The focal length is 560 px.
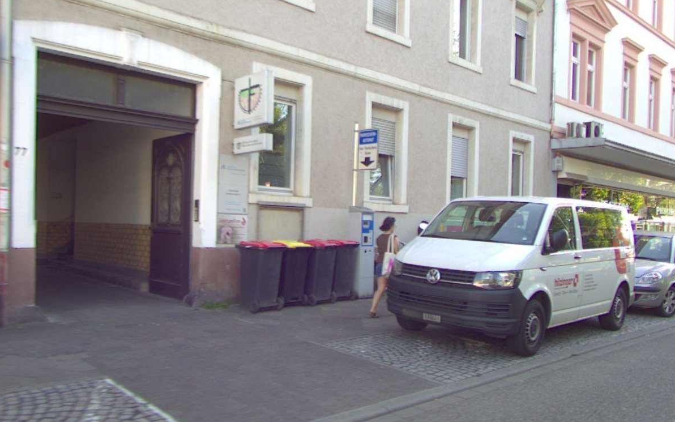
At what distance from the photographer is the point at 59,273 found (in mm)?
11710

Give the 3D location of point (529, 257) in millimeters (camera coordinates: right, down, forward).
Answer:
(2236, 535, 6997)

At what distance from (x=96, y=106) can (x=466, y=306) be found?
560cm

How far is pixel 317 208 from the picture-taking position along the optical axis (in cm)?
1055

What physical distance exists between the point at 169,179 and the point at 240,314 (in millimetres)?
2822

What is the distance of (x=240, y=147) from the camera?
8979mm

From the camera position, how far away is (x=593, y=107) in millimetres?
19415

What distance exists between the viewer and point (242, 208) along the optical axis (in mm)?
9257

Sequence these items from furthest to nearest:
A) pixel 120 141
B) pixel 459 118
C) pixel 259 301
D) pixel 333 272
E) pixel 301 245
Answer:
pixel 459 118 → pixel 120 141 → pixel 333 272 → pixel 301 245 → pixel 259 301

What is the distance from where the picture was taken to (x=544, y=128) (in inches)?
674

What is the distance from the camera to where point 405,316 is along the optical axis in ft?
26.4

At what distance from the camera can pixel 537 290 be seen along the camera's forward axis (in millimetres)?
7485

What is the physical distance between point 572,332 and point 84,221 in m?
10.2

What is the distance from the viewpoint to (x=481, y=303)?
6751 mm

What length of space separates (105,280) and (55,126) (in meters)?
4.74

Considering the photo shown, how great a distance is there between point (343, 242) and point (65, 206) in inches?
352

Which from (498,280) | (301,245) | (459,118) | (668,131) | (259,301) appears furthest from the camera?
(668,131)

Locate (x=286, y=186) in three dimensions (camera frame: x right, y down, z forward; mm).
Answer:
(-958, -439, 10322)

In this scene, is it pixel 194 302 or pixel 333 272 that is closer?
pixel 194 302

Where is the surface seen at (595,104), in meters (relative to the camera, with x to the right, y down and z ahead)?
(8.20, -3.29, 19.55)

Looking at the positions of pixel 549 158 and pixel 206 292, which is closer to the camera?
pixel 206 292

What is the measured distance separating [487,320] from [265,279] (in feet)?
11.1
